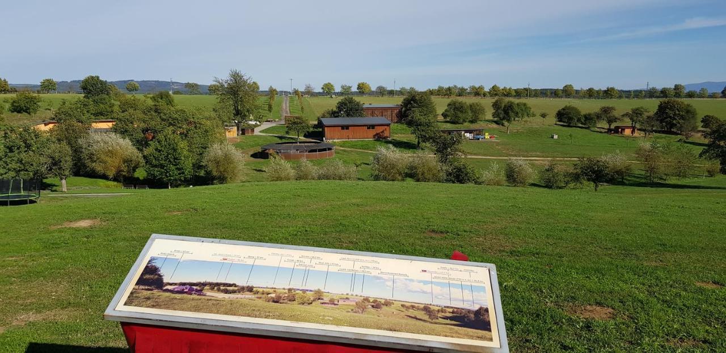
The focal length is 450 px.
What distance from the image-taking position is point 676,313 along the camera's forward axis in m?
9.04

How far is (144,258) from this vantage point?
5.51 meters

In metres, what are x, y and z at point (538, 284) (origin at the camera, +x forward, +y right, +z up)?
(10.61, 4.12, -2.53)

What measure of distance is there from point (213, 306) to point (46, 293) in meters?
7.84

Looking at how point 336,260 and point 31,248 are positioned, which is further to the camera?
point 31,248

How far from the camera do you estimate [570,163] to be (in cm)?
6153

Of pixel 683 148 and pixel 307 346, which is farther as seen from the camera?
pixel 683 148

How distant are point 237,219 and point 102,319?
7658 mm

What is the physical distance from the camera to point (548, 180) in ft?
126

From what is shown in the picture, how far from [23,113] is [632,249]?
309 ft

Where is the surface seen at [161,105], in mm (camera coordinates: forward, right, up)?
(69125, -30816, 10879)

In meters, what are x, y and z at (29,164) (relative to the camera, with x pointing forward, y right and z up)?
(31.23, -23.01, 0.84)

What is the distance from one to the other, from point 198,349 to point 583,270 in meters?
9.92

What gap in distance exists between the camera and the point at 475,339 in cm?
450

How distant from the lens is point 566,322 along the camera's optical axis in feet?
28.8

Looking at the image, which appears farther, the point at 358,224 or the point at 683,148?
the point at 683,148

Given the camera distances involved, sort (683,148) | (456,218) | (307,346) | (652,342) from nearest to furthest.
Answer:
(307,346)
(652,342)
(456,218)
(683,148)

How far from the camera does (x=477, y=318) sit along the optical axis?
4.74 m

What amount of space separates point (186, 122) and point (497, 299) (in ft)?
185

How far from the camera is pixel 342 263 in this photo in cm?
543

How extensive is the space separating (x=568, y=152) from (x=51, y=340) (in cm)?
7615

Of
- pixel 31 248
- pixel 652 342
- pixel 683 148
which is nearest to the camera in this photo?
pixel 652 342

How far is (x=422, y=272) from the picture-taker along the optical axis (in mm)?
5336
